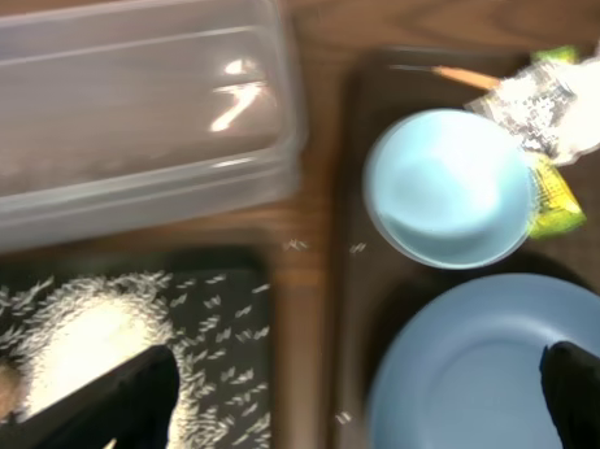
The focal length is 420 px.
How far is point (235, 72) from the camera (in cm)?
36.5
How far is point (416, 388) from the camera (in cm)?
30.2
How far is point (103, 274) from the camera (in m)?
0.320
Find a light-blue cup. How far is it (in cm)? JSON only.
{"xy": [450, 182], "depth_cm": 34.7}
